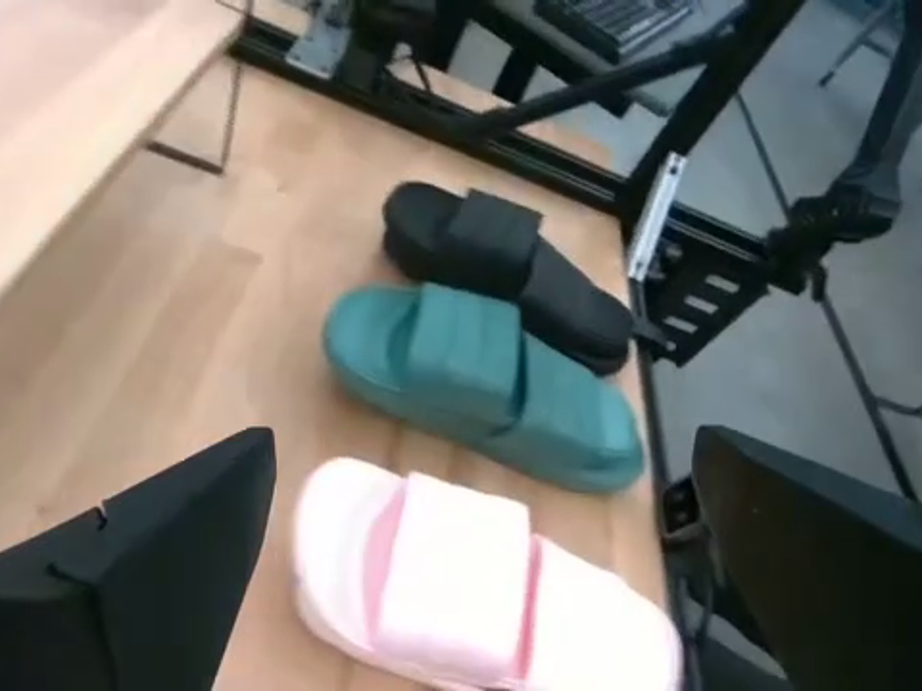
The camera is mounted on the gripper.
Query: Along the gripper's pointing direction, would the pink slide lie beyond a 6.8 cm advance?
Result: Yes.
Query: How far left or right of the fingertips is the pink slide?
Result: I'd say 0.8 cm left.
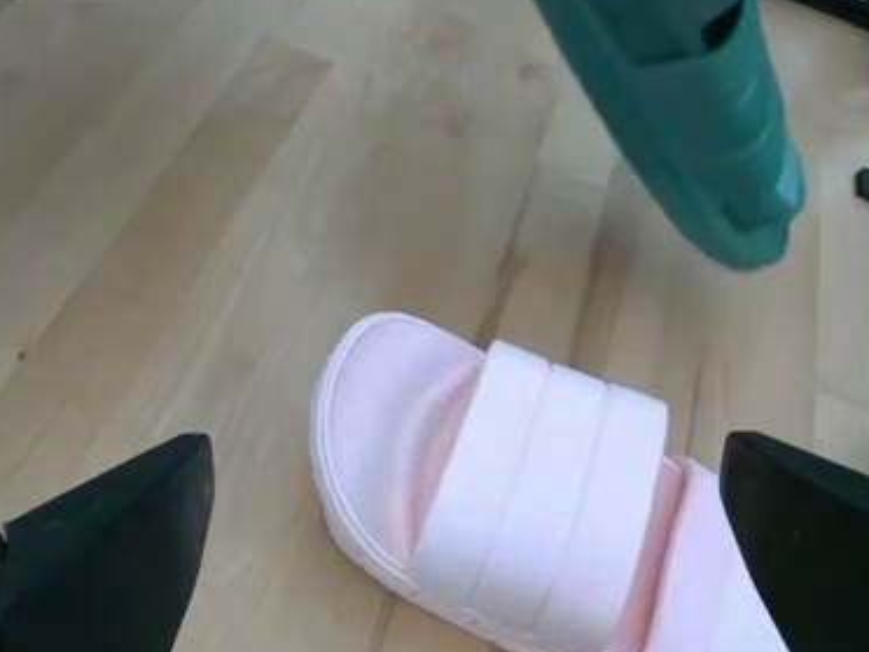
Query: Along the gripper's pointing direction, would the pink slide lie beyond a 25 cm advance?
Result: No.
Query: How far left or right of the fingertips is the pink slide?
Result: I'd say 2.5 cm right.
